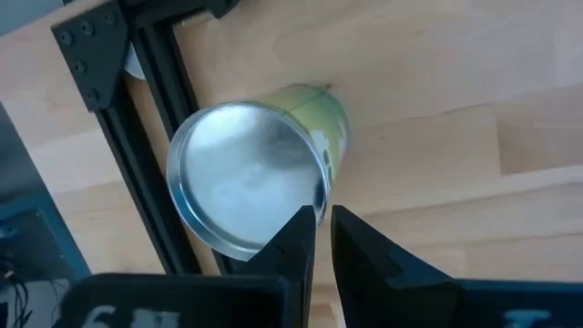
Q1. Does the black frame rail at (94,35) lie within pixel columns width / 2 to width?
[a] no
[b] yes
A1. a

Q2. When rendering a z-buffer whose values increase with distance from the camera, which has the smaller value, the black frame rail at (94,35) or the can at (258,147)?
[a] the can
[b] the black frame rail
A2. a

